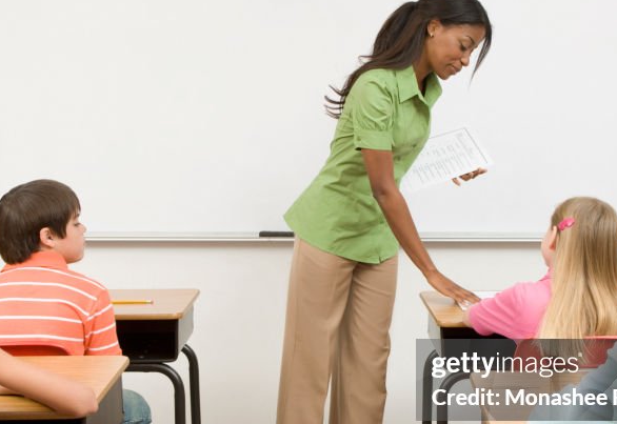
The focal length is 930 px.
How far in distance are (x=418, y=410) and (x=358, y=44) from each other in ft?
4.58

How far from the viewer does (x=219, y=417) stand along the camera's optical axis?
12.1 ft

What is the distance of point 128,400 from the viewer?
8.09 ft

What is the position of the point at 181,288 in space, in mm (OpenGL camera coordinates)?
(-444, -270, -3267)

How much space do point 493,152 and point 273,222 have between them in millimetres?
870

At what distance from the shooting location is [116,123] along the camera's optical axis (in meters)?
3.54

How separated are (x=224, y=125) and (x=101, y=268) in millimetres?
738

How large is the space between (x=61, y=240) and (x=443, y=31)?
1215mm

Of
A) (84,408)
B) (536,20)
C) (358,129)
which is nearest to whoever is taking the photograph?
(84,408)

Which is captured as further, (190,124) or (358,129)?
(190,124)

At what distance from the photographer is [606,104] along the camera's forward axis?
349cm

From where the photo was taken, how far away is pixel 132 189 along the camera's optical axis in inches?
140

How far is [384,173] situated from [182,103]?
3.81 ft

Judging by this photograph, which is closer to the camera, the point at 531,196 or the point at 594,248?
the point at 594,248

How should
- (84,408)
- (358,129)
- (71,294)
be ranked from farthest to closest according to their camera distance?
1. (358,129)
2. (71,294)
3. (84,408)

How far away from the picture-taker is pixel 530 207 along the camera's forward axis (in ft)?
11.6

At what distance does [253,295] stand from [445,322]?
1.36 m

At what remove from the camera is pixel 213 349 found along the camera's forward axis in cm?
365

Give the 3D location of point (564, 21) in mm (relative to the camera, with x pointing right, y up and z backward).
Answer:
(940, 697, -3463)

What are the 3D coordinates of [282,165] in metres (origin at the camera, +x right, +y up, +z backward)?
(-0.10, 0.17, -3.54)

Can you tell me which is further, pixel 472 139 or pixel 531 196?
pixel 531 196

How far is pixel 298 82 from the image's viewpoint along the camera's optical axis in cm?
351

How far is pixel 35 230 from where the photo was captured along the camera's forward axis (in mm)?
2131
